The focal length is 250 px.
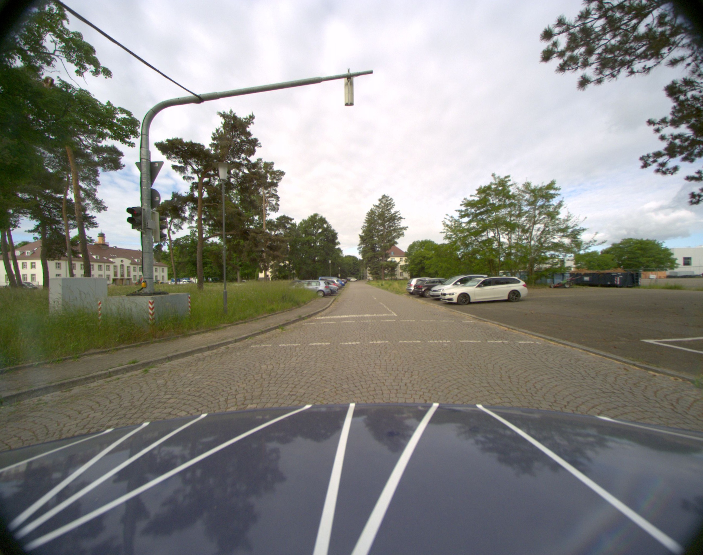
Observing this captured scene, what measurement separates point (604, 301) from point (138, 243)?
65.6ft

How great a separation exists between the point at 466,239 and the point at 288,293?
16.3 meters

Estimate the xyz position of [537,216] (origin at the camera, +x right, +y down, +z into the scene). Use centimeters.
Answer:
(1689, -578, 2258)

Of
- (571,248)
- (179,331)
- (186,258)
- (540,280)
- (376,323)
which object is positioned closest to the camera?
(179,331)

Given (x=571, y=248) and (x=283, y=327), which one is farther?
(x=571, y=248)

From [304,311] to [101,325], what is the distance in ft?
24.4

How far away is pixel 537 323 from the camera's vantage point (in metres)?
8.42

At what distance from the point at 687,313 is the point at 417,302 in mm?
11349

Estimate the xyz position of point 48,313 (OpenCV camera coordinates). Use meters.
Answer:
(-6.78, 0.74, 5.49)

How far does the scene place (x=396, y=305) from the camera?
48.2 feet

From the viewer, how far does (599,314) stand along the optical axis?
378 inches

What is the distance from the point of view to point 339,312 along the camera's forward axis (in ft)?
41.2

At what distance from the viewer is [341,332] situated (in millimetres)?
7627

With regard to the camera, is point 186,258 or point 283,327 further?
point 186,258

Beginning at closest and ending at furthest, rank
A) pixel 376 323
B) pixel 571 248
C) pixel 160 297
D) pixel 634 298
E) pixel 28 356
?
pixel 28 356 → pixel 160 297 → pixel 376 323 → pixel 634 298 → pixel 571 248

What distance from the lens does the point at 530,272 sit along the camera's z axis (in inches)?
926

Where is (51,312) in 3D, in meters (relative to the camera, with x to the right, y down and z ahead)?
(-6.68, 0.70, 5.46)

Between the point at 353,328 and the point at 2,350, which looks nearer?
the point at 2,350

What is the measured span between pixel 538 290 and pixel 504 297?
11520 millimetres

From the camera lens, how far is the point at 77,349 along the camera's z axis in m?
5.05

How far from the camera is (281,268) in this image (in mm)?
77970

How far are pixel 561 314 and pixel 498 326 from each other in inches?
145

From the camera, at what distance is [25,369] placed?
443cm
